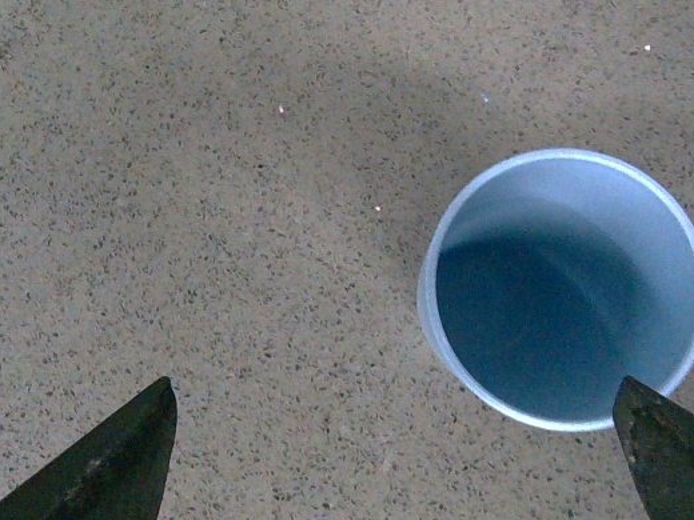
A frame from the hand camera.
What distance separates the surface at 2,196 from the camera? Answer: 25.7 centimeters
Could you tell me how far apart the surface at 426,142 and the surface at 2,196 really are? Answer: 20.8 centimeters
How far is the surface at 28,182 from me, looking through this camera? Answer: 25.8 centimeters
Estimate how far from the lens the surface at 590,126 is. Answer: 25.9 centimeters
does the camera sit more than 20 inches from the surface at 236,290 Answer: no
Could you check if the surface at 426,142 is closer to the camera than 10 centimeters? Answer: no
